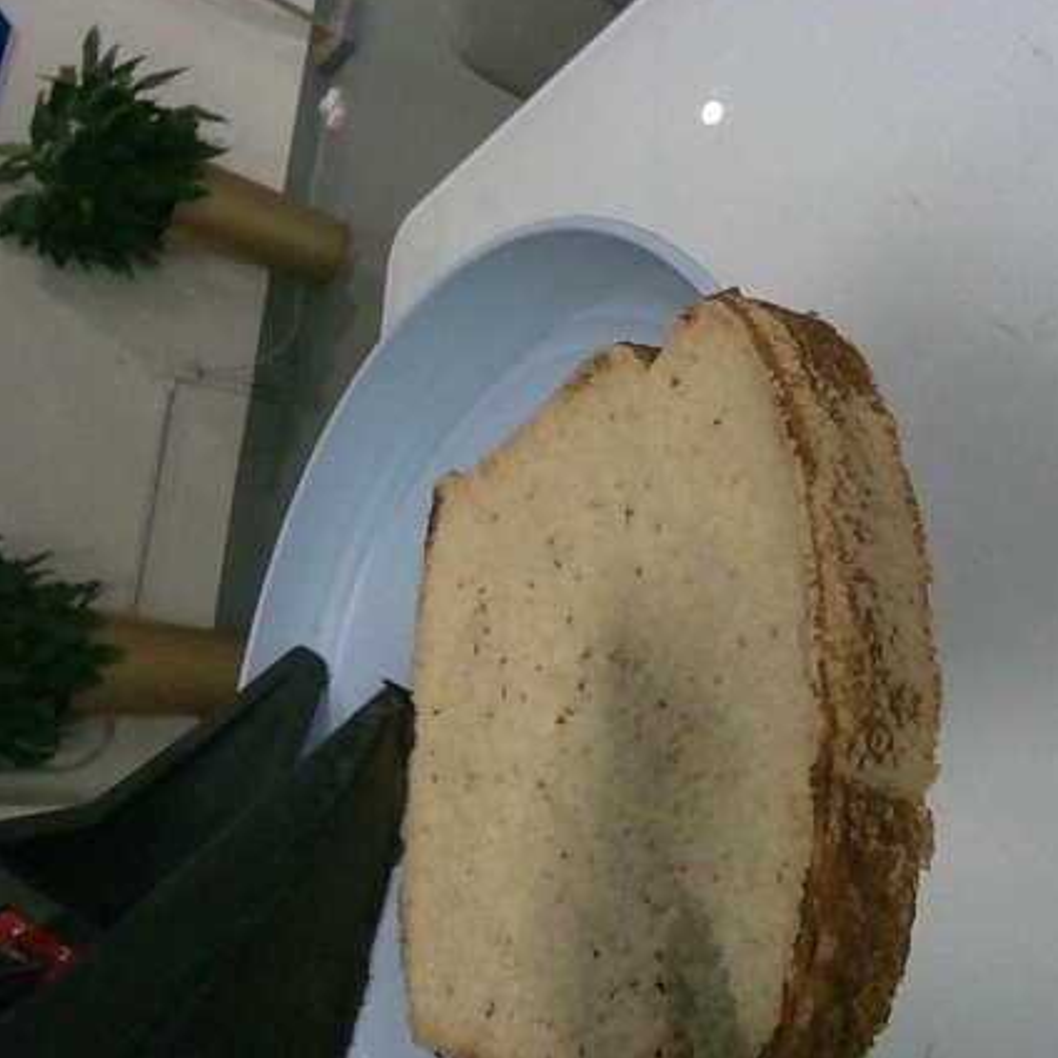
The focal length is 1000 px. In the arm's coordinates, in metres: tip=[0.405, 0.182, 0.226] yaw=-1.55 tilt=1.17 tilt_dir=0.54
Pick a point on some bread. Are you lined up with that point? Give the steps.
Bread: pixel (674, 689)
Spot straight below the gripper: (761, 699)
Gap right in the picture ~ -0.016 m
Gap up in the picture ~ 0.003 m
Picture right, in the arm's axes = (cos(yaw), sin(yaw)) = (cos(-1.55), sin(-1.55)) = (0.021, -1.000)
Picture up, in the arm's axes = (-sin(yaw), cos(yaw)) = (1.000, 0.021)
Move = gap right * picture right + gap up * picture up = -0.016 * (0.021, -1.000) + 0.003 * (1.000, 0.021) = (0.003, 0.016) m
Target = tip + move = (0.405, 0.182) + (0.003, 0.016) = (0.408, 0.198) m
Distance to move = sqrt(0.003**2 + 0.016**2) = 0.016 m
Lined up (within 0.02 m)? 0.016 < 0.02, so yes
